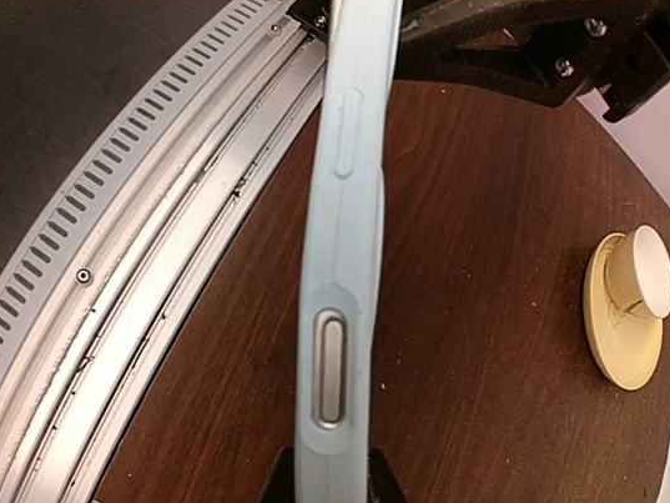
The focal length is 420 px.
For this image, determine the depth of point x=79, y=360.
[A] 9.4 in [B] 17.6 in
A
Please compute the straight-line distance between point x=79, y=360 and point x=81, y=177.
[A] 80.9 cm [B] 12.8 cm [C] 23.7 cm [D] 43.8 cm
B
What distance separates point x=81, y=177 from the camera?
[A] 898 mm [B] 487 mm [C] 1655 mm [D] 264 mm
D
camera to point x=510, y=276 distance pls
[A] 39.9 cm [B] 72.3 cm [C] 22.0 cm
A
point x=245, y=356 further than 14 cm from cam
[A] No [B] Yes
B
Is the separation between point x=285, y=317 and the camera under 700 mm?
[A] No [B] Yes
B
